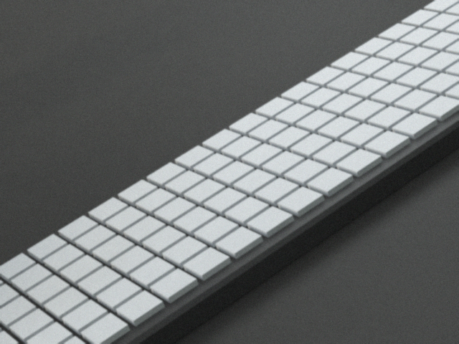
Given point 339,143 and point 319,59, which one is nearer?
point 339,143

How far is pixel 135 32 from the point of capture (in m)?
0.899

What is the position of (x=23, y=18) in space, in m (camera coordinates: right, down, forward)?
(-0.176, -0.131, 1.020)

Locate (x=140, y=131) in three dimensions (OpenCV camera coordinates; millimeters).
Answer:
(-55, -25, 739)

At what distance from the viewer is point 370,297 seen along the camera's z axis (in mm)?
513

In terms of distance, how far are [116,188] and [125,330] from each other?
17.1 centimetres

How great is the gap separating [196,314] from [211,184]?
0.100m

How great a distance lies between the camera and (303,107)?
656mm

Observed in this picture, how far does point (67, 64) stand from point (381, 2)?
0.240 metres

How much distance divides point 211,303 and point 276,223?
52 mm

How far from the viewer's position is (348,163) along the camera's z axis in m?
0.585

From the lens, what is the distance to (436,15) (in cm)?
71.0

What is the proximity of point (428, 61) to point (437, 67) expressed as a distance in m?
0.011

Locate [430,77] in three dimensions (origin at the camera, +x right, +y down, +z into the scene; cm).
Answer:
(10.8, -5.1, 64.0)

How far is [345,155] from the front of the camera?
1.950ft

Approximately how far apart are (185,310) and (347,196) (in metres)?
0.098

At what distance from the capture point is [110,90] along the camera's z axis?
0.813 m

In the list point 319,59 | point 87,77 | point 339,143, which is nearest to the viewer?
point 339,143

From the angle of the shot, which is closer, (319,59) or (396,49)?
(396,49)

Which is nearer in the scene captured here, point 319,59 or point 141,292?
point 141,292

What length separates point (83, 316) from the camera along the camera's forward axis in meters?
0.539

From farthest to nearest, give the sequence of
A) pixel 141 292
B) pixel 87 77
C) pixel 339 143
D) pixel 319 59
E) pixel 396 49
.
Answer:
pixel 87 77 > pixel 319 59 > pixel 396 49 > pixel 339 143 > pixel 141 292

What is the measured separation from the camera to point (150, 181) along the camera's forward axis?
2.100 feet
